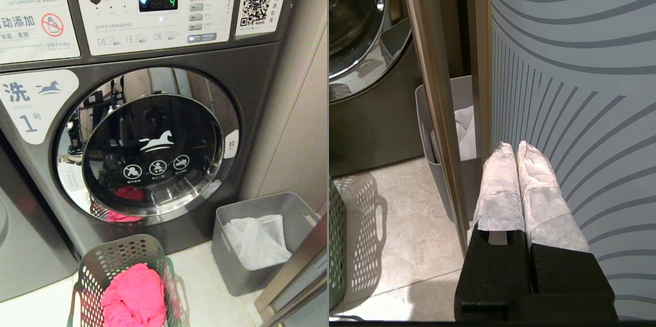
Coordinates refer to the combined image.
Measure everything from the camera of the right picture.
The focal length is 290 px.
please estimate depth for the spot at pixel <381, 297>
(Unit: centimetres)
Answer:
roughly 69.3 cm
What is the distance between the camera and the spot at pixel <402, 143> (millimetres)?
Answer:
roughly 855 mm
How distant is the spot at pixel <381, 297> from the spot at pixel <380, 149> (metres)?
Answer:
roughly 0.397 m
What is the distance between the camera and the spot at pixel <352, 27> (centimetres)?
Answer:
roughly 58.8 cm
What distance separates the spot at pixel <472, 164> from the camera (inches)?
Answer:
roughly 23.5 in
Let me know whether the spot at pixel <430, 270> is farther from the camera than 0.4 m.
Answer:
yes
